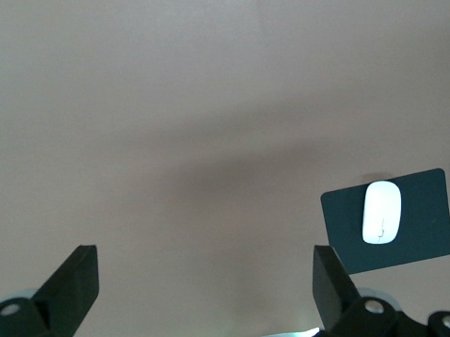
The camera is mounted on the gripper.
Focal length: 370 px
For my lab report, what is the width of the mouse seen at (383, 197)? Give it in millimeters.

Close to 59 mm.

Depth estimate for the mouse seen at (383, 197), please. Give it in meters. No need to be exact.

Maybe 0.59 m.

